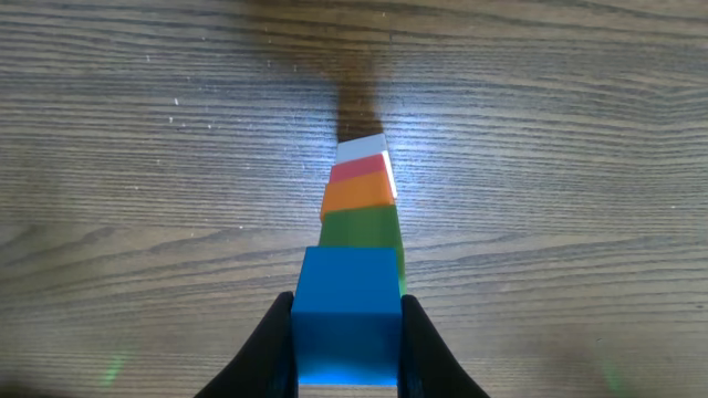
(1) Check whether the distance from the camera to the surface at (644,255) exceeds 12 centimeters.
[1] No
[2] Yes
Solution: [2]
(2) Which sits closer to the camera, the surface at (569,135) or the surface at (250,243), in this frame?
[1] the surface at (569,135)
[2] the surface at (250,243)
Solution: [1]
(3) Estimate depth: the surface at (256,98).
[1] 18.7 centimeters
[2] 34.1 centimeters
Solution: [1]
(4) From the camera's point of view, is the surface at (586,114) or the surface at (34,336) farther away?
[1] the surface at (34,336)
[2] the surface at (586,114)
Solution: [1]
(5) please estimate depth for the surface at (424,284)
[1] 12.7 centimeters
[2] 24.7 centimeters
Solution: [2]
